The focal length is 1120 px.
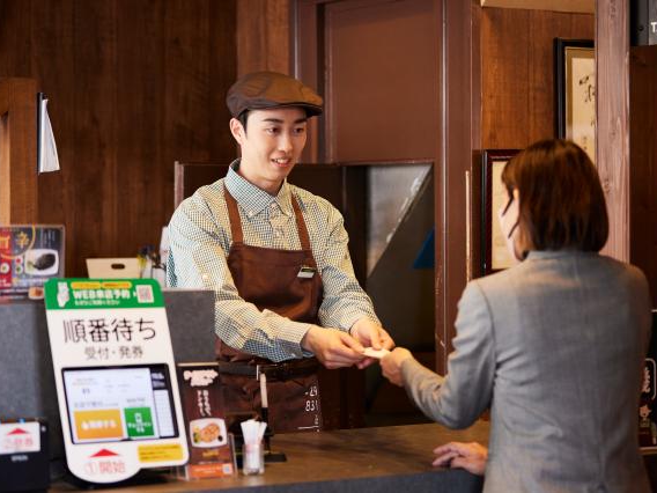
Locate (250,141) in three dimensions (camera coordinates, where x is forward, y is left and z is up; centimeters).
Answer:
(352, 25, 33)

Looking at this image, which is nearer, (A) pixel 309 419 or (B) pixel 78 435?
(B) pixel 78 435

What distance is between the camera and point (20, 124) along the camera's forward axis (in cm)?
502

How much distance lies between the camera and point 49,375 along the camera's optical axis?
2.34 meters

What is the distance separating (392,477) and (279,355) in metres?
0.87

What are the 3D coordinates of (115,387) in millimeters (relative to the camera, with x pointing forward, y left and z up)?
(2264, 431, -284)

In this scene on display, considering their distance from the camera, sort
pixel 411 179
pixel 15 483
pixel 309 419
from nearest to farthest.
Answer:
1. pixel 15 483
2. pixel 309 419
3. pixel 411 179

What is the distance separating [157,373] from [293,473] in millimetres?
353

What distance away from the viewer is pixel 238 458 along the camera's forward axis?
2.47 metres

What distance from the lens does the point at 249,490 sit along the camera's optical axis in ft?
7.27

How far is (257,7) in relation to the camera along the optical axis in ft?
21.2

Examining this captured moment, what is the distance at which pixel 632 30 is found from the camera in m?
3.48

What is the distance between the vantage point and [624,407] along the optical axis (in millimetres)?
2215

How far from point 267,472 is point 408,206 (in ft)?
12.7

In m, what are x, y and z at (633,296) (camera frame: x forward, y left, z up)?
(2.25, -0.61, -0.10)

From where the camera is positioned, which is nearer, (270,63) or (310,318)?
(310,318)

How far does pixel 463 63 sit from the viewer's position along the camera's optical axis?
17.3 feet

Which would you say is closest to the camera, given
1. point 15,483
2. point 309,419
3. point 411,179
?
point 15,483

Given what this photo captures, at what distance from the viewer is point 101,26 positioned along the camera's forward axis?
7.15m

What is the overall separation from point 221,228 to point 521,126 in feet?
7.52

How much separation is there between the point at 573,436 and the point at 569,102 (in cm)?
337

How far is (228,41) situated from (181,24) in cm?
35

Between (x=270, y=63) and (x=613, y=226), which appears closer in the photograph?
(x=613, y=226)
